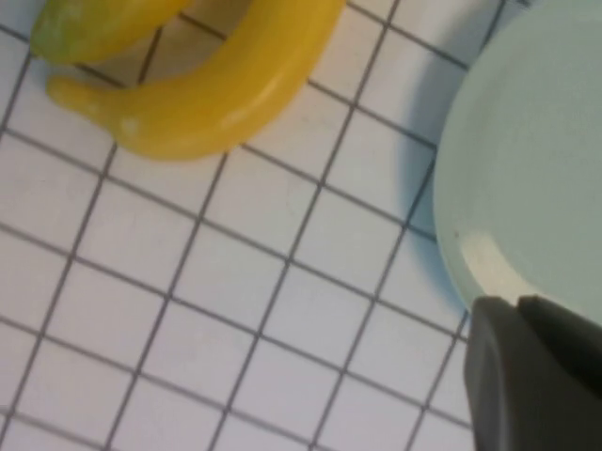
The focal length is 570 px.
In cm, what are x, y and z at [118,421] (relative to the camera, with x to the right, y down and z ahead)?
(-8.9, 9.1, 28.5)

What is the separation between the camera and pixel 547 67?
28.4cm

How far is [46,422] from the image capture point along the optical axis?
0.923ft

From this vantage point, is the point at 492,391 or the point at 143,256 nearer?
the point at 492,391

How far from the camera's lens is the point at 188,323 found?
0.935 ft

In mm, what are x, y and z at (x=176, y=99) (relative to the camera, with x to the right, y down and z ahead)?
(-51, -58, 240)

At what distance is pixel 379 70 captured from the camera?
28.1cm

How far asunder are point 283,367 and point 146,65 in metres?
0.163

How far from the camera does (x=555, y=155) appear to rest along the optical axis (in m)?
0.290

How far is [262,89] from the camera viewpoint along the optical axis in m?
0.243

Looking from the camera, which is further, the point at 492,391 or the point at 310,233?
the point at 310,233

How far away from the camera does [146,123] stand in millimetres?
240

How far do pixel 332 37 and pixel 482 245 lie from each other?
0.420 ft

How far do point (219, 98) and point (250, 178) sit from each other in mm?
51

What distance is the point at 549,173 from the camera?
29.1 centimetres

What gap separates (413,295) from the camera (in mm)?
296

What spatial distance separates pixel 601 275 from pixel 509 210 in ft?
0.202

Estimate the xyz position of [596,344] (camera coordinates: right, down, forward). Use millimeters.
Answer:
(48, 17, 92)

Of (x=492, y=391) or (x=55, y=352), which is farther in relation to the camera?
(x=55, y=352)

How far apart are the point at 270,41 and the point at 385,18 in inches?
2.81

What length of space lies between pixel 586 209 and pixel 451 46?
108 mm
